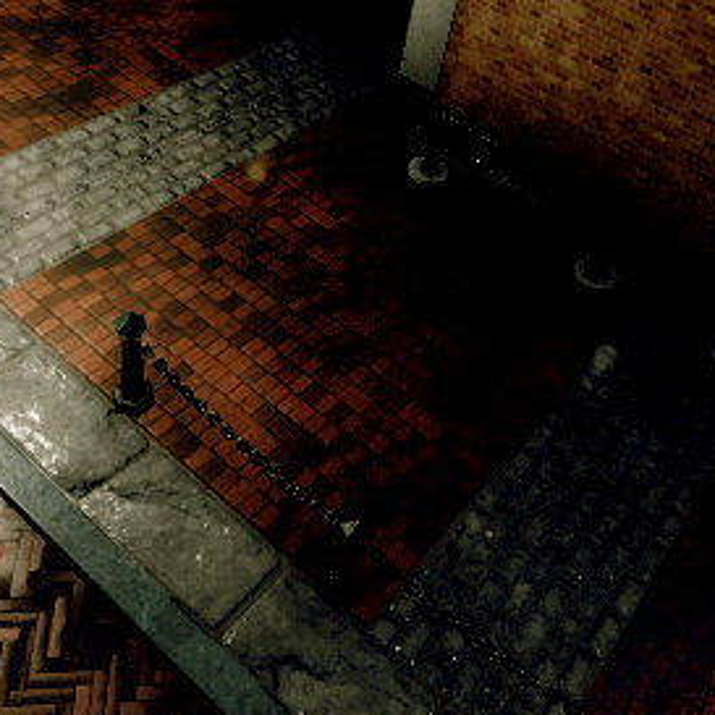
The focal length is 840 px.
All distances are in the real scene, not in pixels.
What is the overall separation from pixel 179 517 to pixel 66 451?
91 cm

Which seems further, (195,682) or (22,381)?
(22,381)

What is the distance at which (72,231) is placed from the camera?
715cm

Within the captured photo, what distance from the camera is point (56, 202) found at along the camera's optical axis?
734cm

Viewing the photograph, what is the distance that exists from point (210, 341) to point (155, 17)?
4.99 meters

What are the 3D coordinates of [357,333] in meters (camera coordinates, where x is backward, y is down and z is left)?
(-6.94, -0.24, -0.01)

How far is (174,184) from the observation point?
7717 millimetres

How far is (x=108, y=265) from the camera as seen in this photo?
701 cm

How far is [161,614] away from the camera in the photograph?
5.29m

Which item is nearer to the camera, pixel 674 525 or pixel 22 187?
pixel 674 525

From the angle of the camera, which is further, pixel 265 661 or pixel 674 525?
pixel 674 525

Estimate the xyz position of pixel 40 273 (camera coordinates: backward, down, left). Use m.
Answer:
(-6.84, -0.72, 2.53)

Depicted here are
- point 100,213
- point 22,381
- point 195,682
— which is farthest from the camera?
point 100,213

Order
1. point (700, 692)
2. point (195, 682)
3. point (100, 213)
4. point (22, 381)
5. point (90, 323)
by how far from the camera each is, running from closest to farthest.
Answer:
point (195, 682)
point (700, 692)
point (22, 381)
point (90, 323)
point (100, 213)

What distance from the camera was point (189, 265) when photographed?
23.4 ft

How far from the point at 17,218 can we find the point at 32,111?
5.21ft

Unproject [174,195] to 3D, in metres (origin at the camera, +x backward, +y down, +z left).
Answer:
(-7.63, -1.53, 1.67)

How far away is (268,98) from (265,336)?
334 cm

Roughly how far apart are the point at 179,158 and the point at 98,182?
81 centimetres

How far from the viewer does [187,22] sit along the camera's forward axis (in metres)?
9.58

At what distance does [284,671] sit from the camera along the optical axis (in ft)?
17.0

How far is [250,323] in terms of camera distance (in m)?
6.84

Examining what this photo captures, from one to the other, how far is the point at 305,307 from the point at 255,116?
2683 mm
